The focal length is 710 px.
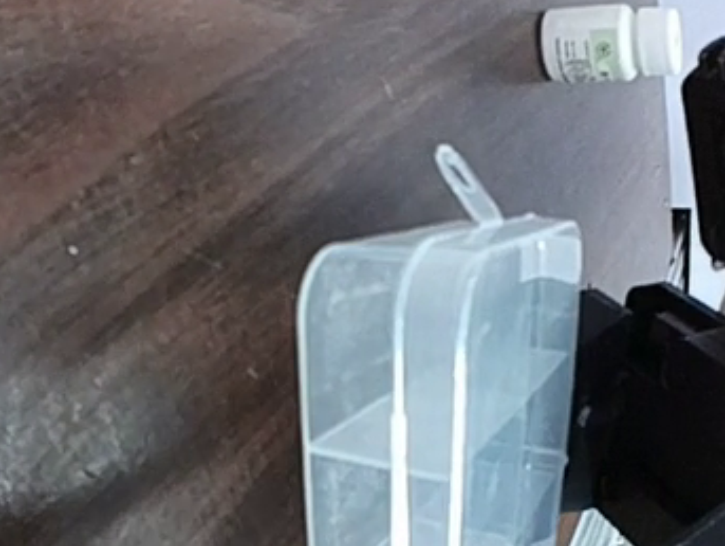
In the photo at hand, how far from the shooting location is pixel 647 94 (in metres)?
0.464

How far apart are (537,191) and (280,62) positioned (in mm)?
150

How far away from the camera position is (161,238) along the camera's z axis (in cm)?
10.5

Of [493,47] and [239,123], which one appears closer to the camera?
[239,123]

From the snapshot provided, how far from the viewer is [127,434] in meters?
0.100

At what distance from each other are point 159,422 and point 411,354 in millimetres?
47

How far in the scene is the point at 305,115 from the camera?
0.134 metres

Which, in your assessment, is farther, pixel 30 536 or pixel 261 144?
pixel 261 144

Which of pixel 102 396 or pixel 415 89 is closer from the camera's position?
pixel 102 396

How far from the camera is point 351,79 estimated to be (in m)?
0.147

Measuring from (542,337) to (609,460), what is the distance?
3.40 inches

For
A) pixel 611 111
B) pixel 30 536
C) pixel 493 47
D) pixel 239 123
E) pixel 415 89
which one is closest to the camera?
pixel 30 536

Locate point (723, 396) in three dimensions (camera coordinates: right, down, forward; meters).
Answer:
(0.086, 0.029, 0.153)

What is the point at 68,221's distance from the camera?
0.090 meters

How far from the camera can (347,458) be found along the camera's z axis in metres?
0.083

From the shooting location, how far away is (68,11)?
0.087 m

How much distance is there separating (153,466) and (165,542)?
0.044 ft

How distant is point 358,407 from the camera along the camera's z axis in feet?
0.269

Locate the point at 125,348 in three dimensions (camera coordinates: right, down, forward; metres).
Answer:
(-0.035, 0.010, 0.100)

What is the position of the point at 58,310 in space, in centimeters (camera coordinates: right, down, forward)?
(-4.1, 0.4, 8.9)

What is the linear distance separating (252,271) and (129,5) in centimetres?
5.0

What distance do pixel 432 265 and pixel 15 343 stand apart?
0.053m

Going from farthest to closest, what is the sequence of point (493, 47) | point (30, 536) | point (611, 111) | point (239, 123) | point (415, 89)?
1. point (611, 111)
2. point (493, 47)
3. point (415, 89)
4. point (239, 123)
5. point (30, 536)
